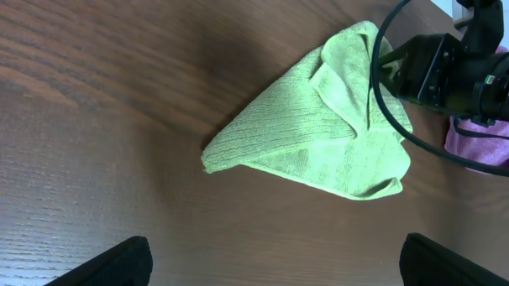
(1) What side-to-side motion aligns the claw with the lime-green cloth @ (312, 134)?
A: 47 millimetres to the right
B: 47 millimetres to the left
Solution: A
(2) Compute the distance along the gripper's forward axis from the finger tips to the lime-green cloth.
A: 215 millimetres
B: 101 millimetres
C: 456 millimetres
Solution: A
